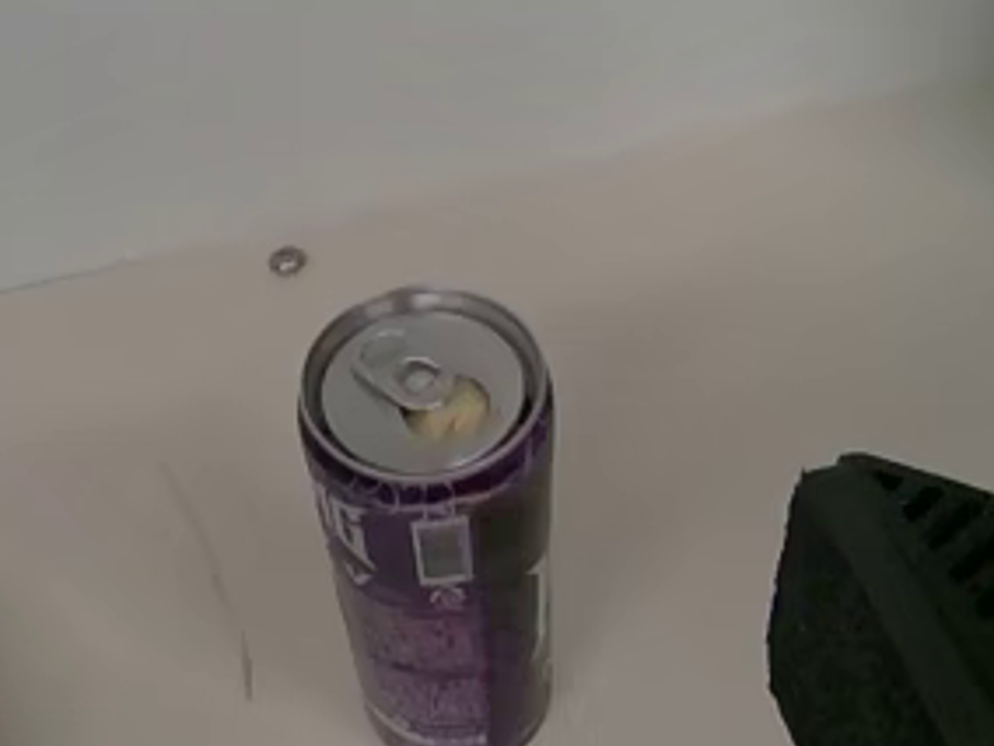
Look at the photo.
The can lid is approximately 4.5cm in width.
